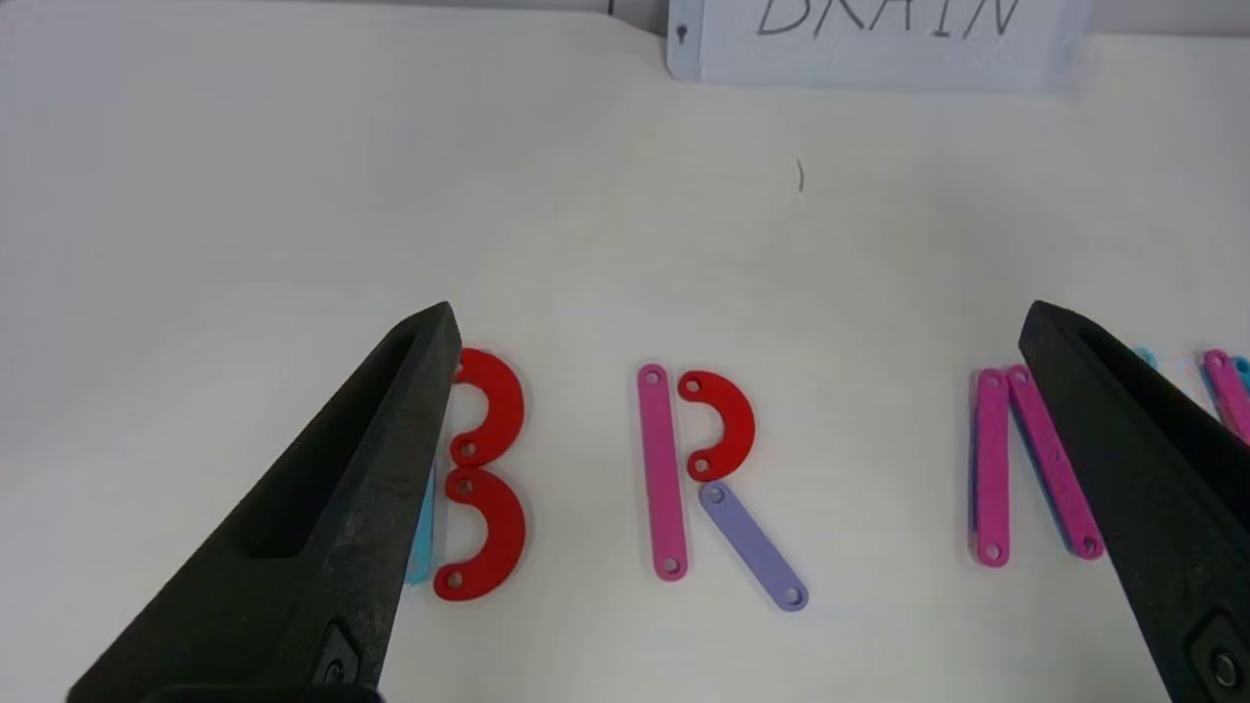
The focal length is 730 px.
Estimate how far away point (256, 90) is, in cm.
48.8
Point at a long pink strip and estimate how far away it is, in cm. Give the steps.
Pixel: (655, 399)
Edge pixels: (652, 364), (672, 580)
Size in the image = sqrt((672 - 652)^2 + (580 - 364)^2) = 217 px
Actual size: about 12.9 cm
Distance = focal length * actual size / size in the image = 730 * 12.9 / 217 = 43.4 cm
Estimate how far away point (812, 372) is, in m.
0.469
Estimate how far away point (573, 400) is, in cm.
43.5
